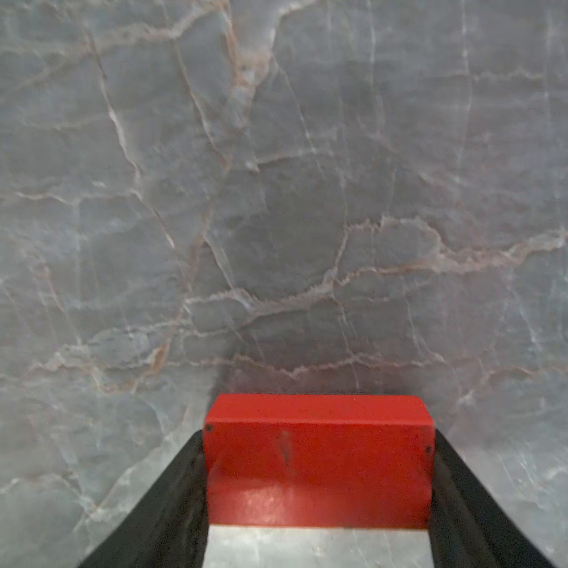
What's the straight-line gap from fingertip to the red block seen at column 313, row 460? The red block seen at column 313, row 460 is 1.6 centimetres away.
